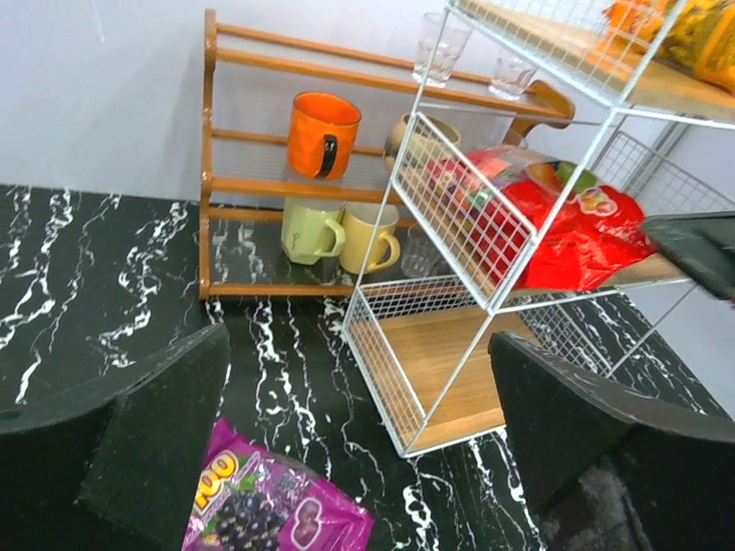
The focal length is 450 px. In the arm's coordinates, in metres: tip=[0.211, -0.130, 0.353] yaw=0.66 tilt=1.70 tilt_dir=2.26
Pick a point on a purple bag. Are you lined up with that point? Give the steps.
Purple bag: at (258, 499)
Going straight down, the gripper lands: below the picture
Gap right in the picture ≈ -0.017 m
Gap up in the picture ≈ 0.058 m
Picture right, in the arm's axes = (cos(yaw), sin(yaw)) = (cos(0.66), sin(0.66)) = (0.790, 0.613)
Picture up, in the arm's axes = (-sin(yaw), cos(yaw)) = (-0.613, 0.790)
Move = gap right × picture right + gap up × picture up = -0.017 × (0.790, 0.613) + 0.058 × (-0.613, 0.790) = (-0.049, 0.035) m
Goal = tip + move = (0.211, -0.130) + (-0.049, 0.035) = (0.162, -0.095) m
Length of the move = √((-0.049)² + 0.035²) = 0.060 m
Lined up (within 0.02 m)? 0.060 ≥ 0.02, so no
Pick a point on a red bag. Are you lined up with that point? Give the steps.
Red bag: at (593, 240)
Going straight down, the gripper lands: below the picture
Gap right in the picture ≈ 0.197 m
Gap up in the picture ≈ 0.186 m
Picture right, in the arm's axes = (cos(yaw), sin(yaw)) = (cos(0.66), sin(0.66)) = (0.790, 0.613)
Picture up, in the arm's axes = (-sin(yaw), cos(yaw)) = (-0.613, 0.790)
Move = gap right × picture right + gap up × picture up = 0.197 × (0.790, 0.613) + 0.186 × (-0.613, 0.790) = (0.042, 0.268) m
Goal = tip + move = (0.211, -0.130) + (0.042, 0.268) = (0.253, 0.138) m
Length of the move = √(0.042² + 0.268²) = 0.271 m
Lined up (within 0.02 m)? 0.271 ≥ 0.02, so no
